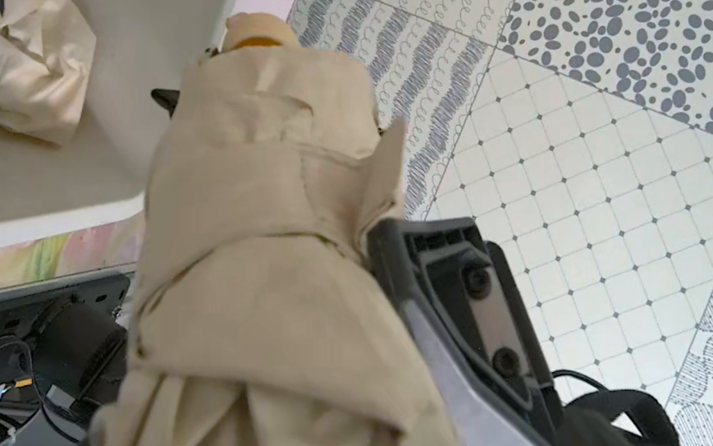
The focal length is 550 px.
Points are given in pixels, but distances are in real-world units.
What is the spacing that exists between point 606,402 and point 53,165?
0.271 meters

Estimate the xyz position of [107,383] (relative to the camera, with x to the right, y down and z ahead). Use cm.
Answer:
(-19.1, 11.1, 44.2)

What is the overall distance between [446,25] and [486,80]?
0.299 ft

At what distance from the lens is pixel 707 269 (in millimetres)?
679

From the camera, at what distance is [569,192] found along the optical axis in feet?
2.327

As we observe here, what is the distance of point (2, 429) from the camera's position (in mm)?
513

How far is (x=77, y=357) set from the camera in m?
0.458

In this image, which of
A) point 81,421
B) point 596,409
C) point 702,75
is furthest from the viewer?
point 702,75

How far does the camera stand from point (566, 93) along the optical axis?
706 millimetres

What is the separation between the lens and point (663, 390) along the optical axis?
695mm

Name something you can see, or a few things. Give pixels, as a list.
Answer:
- beige folded umbrella (271, 295)

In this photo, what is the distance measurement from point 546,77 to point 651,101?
129 mm

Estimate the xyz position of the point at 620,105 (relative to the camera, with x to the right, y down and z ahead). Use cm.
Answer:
(33.6, -14.3, 69.3)

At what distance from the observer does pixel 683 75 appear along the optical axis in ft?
2.222

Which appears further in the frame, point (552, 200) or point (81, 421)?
point (552, 200)

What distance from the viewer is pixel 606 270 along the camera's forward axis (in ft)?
2.308

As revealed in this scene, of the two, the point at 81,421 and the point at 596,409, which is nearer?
the point at 596,409

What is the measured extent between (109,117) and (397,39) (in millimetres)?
533
